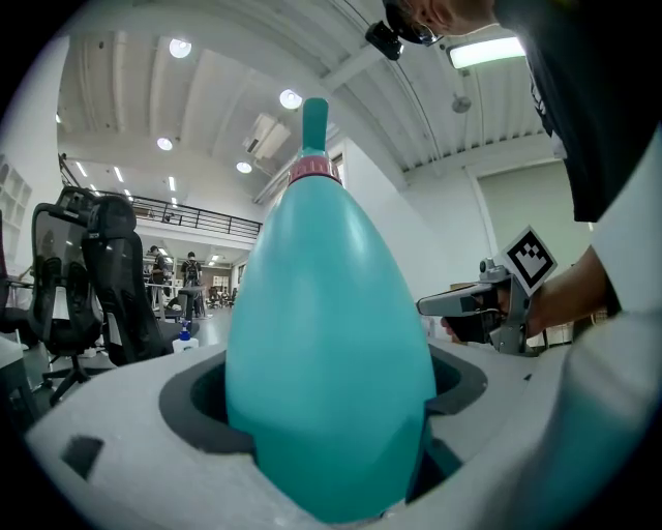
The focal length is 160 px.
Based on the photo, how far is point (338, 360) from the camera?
0.04m

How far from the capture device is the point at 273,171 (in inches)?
206.45

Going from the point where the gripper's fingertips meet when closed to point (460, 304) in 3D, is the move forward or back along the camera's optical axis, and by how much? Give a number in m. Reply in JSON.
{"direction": "forward", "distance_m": 0.057}

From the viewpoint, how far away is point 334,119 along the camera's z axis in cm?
120.4

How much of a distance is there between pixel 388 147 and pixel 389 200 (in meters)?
0.94

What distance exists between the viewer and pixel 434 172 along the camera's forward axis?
2016 mm

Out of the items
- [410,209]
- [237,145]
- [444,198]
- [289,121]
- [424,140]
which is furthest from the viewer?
[237,145]

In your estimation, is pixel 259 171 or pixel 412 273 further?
pixel 259 171

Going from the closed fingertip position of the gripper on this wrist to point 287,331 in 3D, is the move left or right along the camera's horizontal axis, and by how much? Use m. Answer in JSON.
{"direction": "left", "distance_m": 0.022}

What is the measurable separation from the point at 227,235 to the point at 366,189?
17.285 ft

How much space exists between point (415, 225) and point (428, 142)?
125.8 centimetres

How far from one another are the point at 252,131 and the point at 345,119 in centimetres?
414.0

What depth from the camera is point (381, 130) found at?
5.113ft

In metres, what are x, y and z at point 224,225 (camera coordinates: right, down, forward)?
(-4.111, -1.530, 5.241)

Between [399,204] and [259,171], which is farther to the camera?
[259,171]

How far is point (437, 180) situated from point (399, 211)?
79.4 cm

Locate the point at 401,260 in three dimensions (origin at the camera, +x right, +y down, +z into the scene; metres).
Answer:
(1.149, -0.073, 2.429)

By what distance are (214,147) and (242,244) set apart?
3898mm

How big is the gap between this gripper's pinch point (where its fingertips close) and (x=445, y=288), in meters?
2.46

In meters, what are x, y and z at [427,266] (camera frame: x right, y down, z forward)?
(1.446, 0.027, 2.137)

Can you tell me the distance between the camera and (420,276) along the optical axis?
220.7cm

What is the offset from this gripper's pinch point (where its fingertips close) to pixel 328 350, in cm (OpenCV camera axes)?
(-0.9, -2.9, -6.8)

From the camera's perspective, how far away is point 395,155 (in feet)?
6.51

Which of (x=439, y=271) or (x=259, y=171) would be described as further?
(x=259, y=171)

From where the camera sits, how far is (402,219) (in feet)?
7.96

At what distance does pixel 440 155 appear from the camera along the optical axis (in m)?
1.84

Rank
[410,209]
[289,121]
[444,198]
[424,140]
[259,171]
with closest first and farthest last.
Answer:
[424,140] < [444,198] < [410,209] < [289,121] < [259,171]
